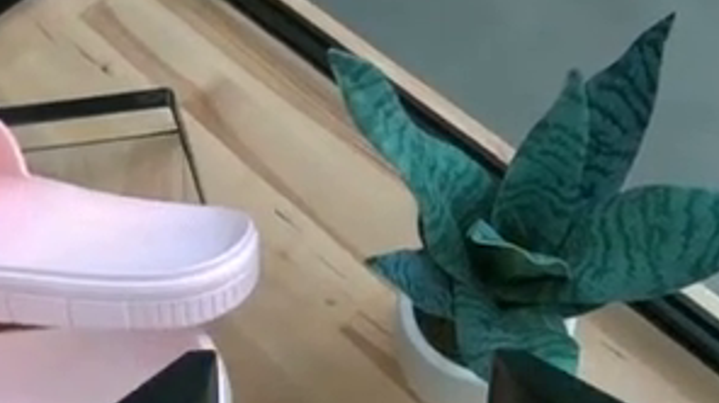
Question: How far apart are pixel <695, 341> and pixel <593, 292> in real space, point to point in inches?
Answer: 7.7

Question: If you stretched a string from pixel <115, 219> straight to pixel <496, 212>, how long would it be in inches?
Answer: 6.8

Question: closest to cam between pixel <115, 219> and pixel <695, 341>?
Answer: pixel <115, 219>

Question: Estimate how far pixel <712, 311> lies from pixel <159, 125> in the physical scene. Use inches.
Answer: 14.1

